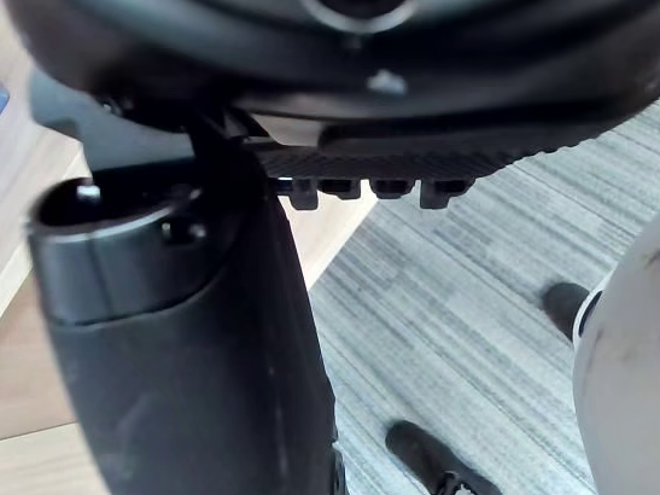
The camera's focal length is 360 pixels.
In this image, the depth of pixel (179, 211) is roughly 4.8 cm.
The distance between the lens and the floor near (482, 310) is 59.6 cm.
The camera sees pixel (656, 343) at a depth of 9.0 cm.
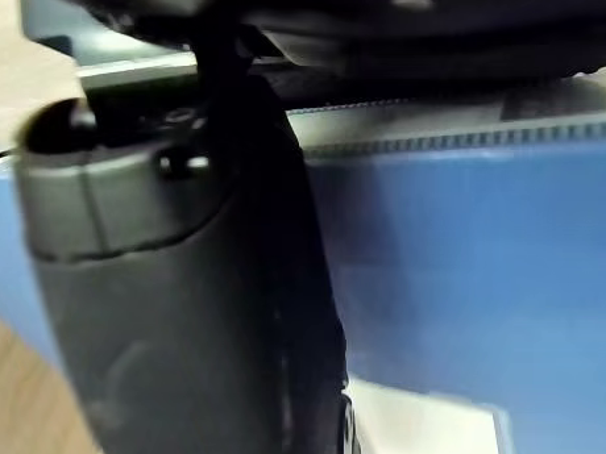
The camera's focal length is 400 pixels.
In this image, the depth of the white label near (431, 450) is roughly 11.5 cm.
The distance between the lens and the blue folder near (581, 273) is 7.4 cm.
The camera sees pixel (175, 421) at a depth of 6.0 cm.
